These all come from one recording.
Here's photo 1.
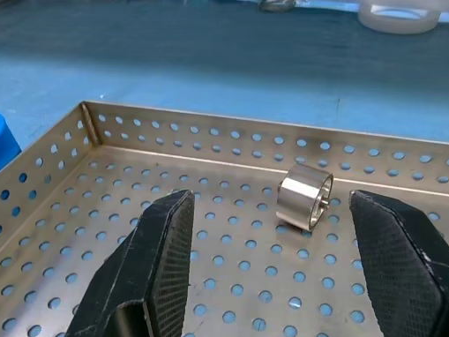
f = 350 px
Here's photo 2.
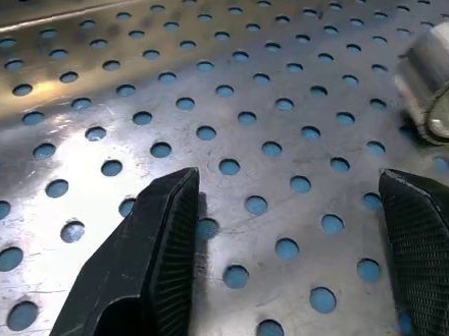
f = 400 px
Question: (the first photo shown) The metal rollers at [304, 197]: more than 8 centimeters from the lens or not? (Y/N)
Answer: Y

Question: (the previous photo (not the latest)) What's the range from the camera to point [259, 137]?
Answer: Approx. 23.9 centimeters

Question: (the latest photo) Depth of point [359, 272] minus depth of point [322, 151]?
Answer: Approx. -2.7 centimeters

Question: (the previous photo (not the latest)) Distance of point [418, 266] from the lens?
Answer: Approx. 6.5 centimeters

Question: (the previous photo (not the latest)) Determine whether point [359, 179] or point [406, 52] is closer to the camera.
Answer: Point [359, 179]

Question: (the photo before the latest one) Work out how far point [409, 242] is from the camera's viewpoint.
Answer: Approx. 7.0 centimeters

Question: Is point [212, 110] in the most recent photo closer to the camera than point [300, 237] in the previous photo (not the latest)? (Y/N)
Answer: Y

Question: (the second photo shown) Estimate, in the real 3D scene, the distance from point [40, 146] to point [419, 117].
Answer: Approx. 12.1 centimeters

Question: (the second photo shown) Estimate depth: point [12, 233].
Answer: Approx. 10.9 centimeters

